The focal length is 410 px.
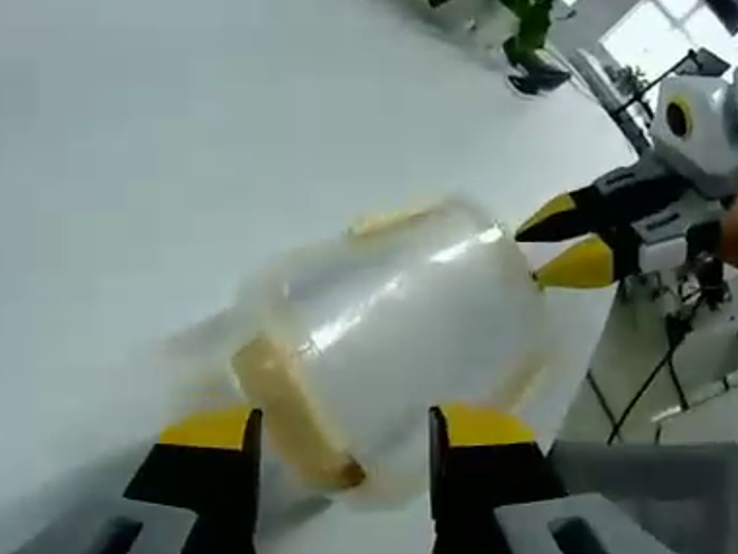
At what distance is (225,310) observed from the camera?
20.2 centimetres

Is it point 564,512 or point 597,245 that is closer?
point 564,512

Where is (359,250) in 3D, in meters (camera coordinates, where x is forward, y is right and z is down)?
(0.166, -0.004, -0.011)

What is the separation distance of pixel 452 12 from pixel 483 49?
9.0cm

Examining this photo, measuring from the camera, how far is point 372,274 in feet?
0.531

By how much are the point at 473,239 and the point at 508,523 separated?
6.32 inches

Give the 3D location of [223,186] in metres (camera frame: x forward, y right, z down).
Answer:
(0.232, -0.088, -0.052)

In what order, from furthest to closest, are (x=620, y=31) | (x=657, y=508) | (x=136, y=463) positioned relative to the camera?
(x=620, y=31), (x=657, y=508), (x=136, y=463)

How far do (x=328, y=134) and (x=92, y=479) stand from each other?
28.2 centimetres

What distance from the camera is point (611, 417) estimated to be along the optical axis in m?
2.001

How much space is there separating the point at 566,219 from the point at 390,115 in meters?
0.200

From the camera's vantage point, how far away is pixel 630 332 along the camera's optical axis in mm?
2605

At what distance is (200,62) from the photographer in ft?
0.854

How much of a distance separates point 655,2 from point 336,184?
19.233 ft

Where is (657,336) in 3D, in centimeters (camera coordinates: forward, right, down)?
(297.7, 255.2, 62.7)

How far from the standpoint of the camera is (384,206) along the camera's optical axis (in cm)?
30.8

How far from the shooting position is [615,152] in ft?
3.316

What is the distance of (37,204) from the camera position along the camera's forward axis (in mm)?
157

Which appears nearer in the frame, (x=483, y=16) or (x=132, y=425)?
(x=132, y=425)

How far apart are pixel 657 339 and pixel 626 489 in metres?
3.573

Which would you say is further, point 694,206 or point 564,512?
point 694,206

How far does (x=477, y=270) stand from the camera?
0.198 m

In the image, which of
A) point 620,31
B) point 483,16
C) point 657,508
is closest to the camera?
point 657,508
